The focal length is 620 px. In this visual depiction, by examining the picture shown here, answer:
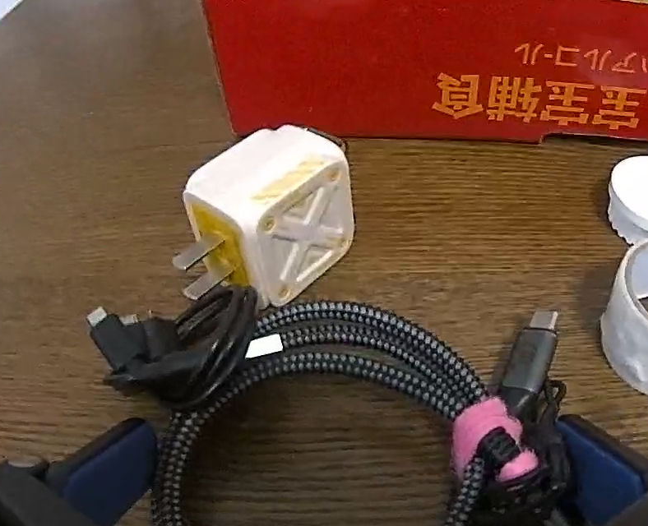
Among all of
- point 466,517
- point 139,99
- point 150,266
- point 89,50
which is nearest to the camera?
point 466,517

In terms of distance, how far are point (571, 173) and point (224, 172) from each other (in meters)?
0.137

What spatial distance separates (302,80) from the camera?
23.7cm

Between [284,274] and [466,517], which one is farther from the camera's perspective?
[284,274]

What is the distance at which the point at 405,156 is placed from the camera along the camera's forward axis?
0.803ft

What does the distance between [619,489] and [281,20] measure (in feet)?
0.626

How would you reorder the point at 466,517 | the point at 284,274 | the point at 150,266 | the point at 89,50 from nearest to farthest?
the point at 466,517 → the point at 284,274 → the point at 150,266 → the point at 89,50

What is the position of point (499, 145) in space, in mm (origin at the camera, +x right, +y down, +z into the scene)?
(73, -49, 245)

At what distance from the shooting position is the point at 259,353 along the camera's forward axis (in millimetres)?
159

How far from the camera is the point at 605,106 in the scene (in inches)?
8.75

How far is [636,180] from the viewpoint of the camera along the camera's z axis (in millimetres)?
199

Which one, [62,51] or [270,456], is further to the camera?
[62,51]

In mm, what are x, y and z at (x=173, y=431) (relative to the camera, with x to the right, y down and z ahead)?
(-39, 43, 149)

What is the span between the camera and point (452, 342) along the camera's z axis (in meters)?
0.179

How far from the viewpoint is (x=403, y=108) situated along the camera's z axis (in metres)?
0.240

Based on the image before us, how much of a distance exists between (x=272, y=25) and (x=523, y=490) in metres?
0.181

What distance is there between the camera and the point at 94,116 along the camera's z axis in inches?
11.68

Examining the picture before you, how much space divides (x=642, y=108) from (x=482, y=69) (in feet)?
0.227

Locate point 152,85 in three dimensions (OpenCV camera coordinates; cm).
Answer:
(-9.3, -9.6, 31.3)

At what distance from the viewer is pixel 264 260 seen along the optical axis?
0.177 meters

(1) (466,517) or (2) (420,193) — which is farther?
(2) (420,193)

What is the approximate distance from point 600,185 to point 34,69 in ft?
1.111

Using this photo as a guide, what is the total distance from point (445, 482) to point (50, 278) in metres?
0.158
